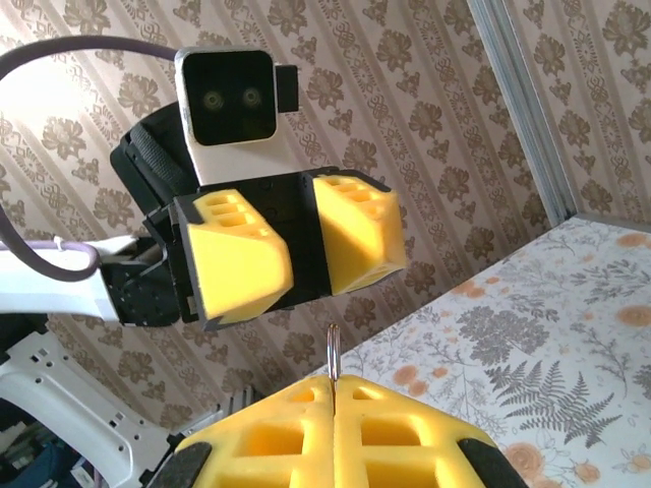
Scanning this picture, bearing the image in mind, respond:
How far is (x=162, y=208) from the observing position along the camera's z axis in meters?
0.260

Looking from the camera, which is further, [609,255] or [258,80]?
[609,255]

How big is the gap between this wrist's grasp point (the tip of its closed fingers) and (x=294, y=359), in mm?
737

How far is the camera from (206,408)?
0.791 metres

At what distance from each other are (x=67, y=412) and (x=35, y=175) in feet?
1.464

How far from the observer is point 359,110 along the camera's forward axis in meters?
0.718

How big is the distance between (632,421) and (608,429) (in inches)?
0.87

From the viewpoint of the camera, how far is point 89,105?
644 mm

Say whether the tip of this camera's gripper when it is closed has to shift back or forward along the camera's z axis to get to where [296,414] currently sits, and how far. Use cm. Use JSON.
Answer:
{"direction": "back", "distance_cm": 2.1}

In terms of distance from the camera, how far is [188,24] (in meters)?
0.645

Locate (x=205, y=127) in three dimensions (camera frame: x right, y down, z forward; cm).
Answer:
(-5.7, -5.4, 18.5)

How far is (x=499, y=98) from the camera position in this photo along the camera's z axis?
29.73 inches

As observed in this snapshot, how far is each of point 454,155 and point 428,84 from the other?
0.458ft

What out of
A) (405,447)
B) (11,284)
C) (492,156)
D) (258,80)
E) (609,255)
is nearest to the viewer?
(405,447)

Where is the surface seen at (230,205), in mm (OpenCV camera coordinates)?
(-39, -15, 156)

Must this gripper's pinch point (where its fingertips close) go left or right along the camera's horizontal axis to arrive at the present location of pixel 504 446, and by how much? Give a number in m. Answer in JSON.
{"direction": "right", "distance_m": 0.185}

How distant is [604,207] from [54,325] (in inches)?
40.44

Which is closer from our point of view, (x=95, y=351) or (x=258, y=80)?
(x=258, y=80)

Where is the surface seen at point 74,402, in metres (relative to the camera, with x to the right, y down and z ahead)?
(-0.256, 0.160, 0.396)

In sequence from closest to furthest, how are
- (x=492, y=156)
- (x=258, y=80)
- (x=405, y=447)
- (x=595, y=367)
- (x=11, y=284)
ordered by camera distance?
(x=405, y=447), (x=258, y=80), (x=11, y=284), (x=595, y=367), (x=492, y=156)

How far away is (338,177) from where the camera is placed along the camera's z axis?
18.5 cm

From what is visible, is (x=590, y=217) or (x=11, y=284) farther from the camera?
(x=590, y=217)

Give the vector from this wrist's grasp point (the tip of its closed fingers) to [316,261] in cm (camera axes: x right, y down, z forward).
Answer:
(-0.7, -2.6, 11.3)

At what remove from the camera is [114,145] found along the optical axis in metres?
0.663

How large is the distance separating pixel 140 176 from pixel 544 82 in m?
0.714

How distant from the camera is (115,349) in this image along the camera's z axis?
2.412 feet

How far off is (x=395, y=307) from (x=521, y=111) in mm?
451
